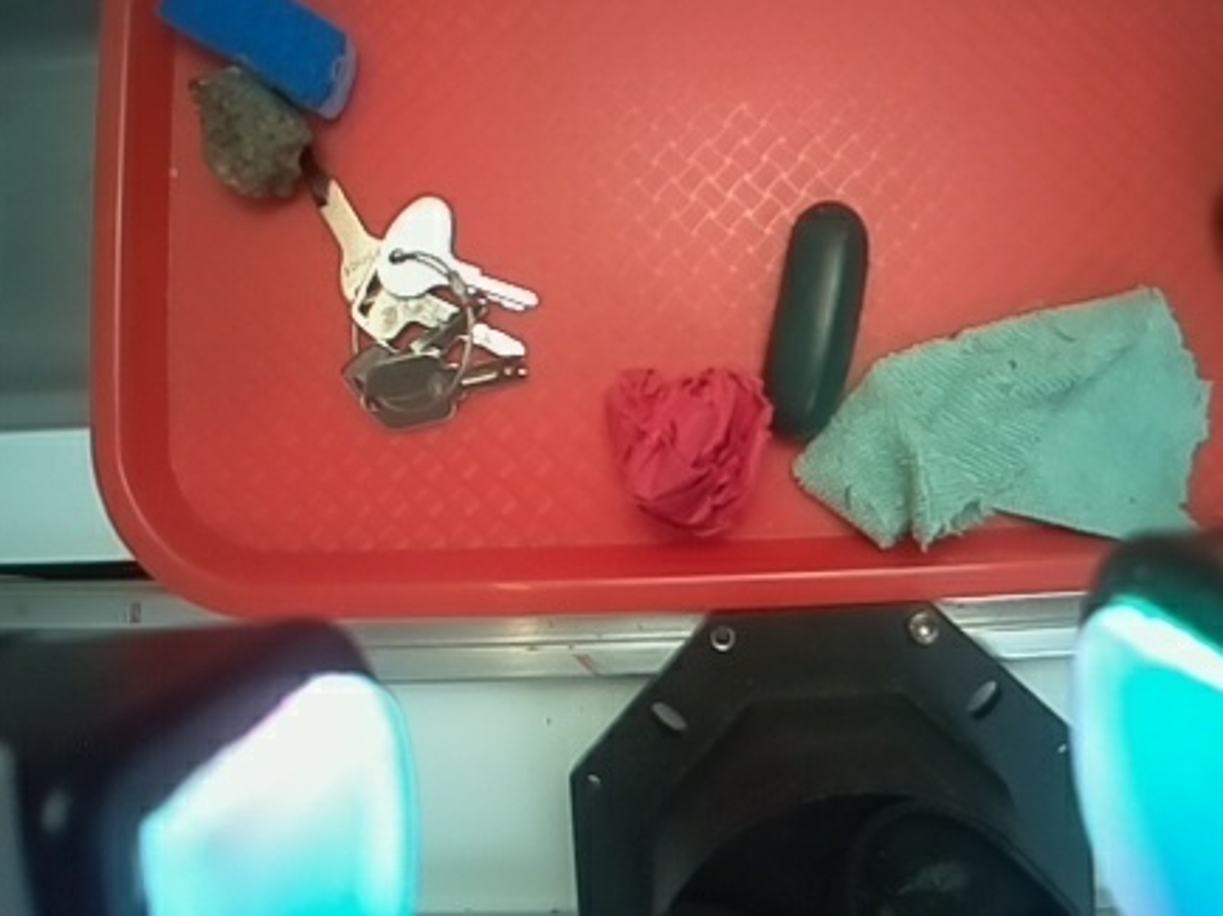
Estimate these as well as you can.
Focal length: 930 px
Would you say the rock is wider than 8cm? Reply YES or NO.
NO.

Give me the depth of the rock. Answer in cm. Answer in a sentence.
I'd estimate 26.9cm.

